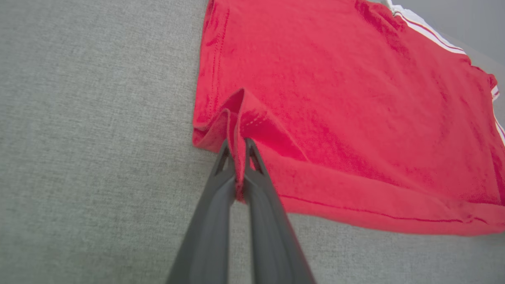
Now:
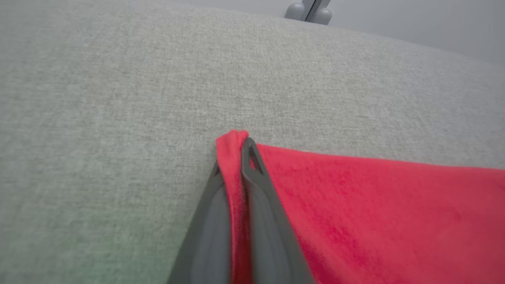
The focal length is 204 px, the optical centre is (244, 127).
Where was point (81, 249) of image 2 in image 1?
[148, 17]
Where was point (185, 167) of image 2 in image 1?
[194, 1]
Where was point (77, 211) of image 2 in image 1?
[145, 5]
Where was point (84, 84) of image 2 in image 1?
out of view
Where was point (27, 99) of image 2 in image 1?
out of view
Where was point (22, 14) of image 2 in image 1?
out of view
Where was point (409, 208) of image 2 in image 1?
[302, 40]
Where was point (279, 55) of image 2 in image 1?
out of view
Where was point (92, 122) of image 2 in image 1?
out of view
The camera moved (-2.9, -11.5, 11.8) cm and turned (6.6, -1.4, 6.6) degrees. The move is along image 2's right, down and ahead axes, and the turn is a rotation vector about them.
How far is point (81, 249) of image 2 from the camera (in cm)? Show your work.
Match in image 1: (148, 17)
Lens distortion: too large to triangulate
Depth by eye ≈ 7.5 cm
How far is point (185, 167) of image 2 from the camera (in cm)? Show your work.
Match in image 1: (194, 1)
Lens distortion: small
Without the rotation = (194, 1) rotated by (-6.6, 1.4, -6.6) degrees = (190, 38)
Parallax in y = 38 − 167 = -129 px
Pixels from centre = 38 − 127 = -89 px
Depth = (focal length × move down − pixels from centre × move ahead) ÷ parallax = (204 × (-11.5) − (-89) × 11.8) ÷ (-129) = (-2346 − (-1050.2)) ÷ (-129) = -1295.8 ÷ (-129) = 10.0 cm
